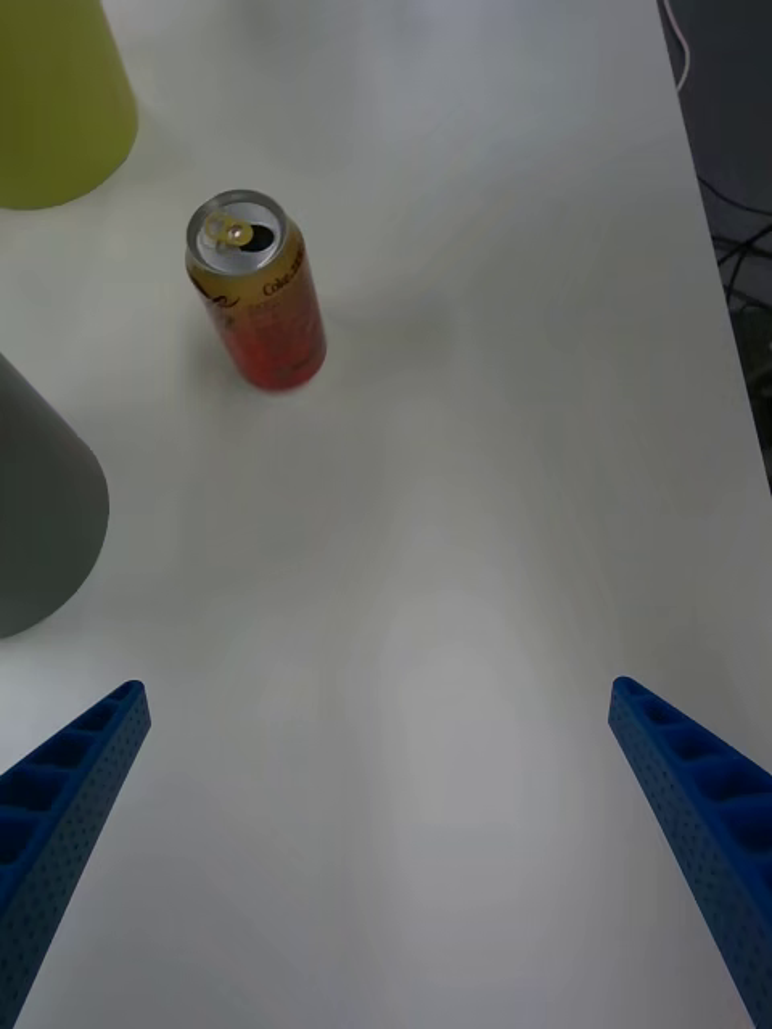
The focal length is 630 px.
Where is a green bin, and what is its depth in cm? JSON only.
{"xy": [58, 97], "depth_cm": 41.7}
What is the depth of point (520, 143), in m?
0.474
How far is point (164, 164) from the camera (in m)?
0.494
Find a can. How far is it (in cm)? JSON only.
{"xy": [259, 293], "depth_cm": 33.0}
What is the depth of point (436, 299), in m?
0.441
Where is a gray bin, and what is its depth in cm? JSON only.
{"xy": [41, 516], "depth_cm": 33.9}
